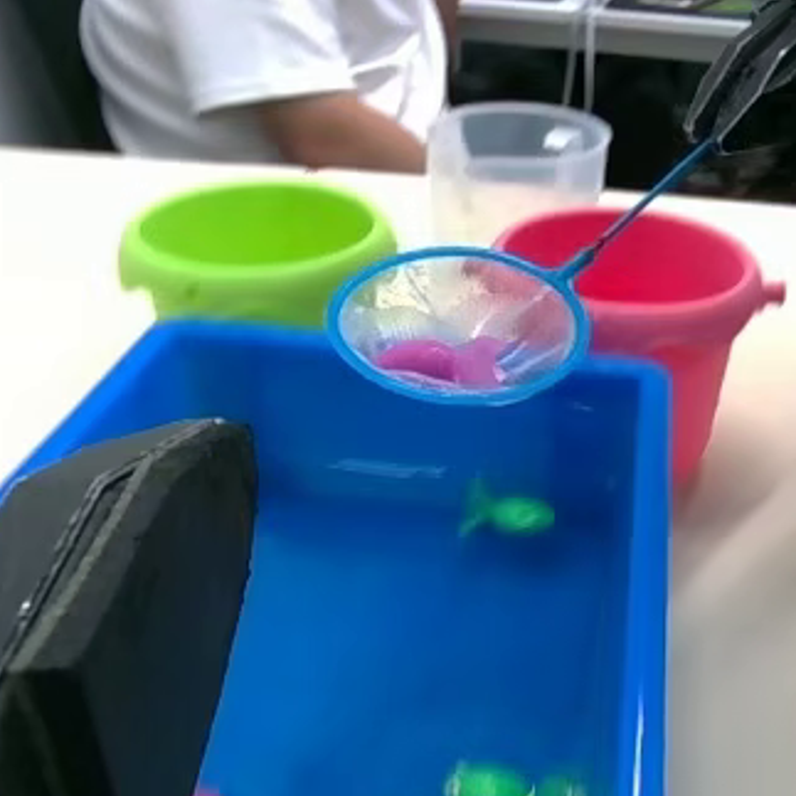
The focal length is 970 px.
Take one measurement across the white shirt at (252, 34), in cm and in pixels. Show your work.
True span ≈ 34.2 cm
Endpoints: (82, 34), (442, 34)
Span in pixels = 442 - 82 = 360 px
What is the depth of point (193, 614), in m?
0.08
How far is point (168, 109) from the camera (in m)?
0.88
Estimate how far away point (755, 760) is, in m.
0.29
